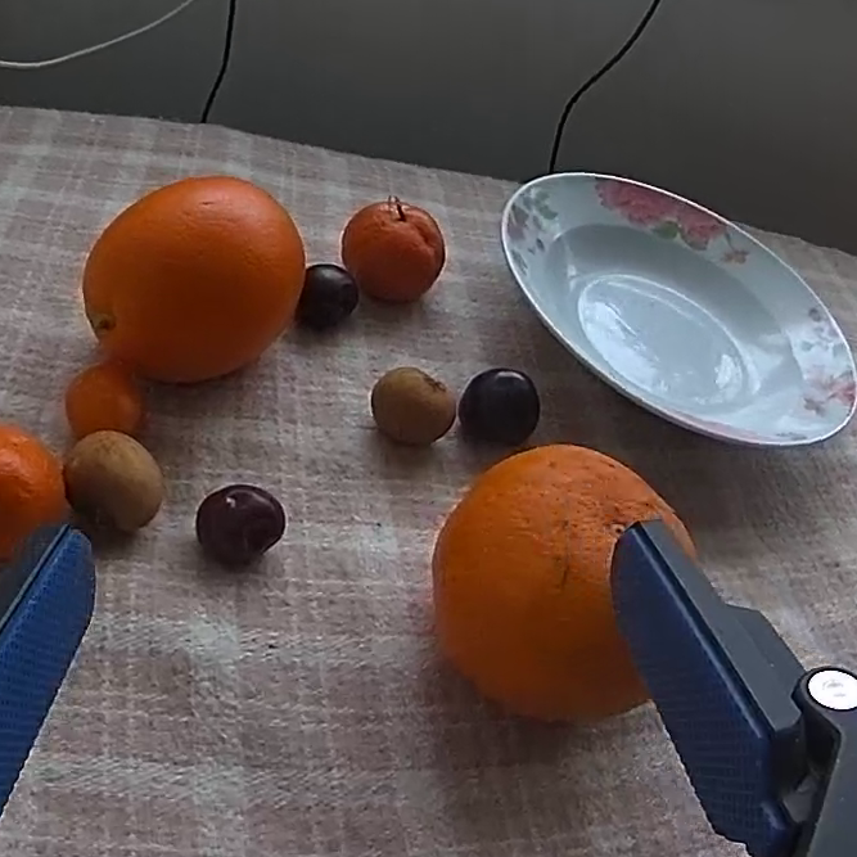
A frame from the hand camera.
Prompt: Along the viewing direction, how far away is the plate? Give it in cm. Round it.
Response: That's 37 cm.

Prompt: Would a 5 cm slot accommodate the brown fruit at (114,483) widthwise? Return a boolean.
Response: True

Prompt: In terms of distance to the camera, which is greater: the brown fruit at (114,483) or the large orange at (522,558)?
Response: The brown fruit, I'd say.

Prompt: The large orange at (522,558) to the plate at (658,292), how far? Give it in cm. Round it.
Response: Somewhere around 23 cm.

